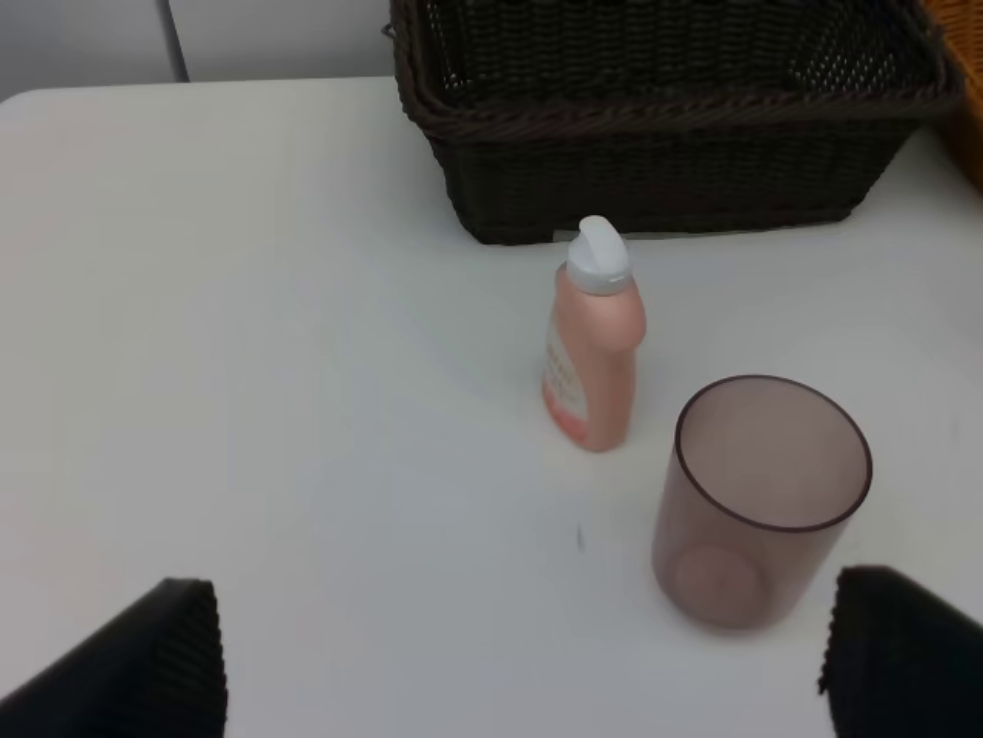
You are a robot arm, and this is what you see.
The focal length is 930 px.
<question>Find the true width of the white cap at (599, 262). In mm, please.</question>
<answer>around 25 mm</answer>
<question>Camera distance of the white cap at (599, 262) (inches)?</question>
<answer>around 15 in</answer>
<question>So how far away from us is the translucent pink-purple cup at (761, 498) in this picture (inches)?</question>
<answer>around 16 in</answer>
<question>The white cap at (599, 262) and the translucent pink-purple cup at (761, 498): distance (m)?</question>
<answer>around 0.12 m</answer>
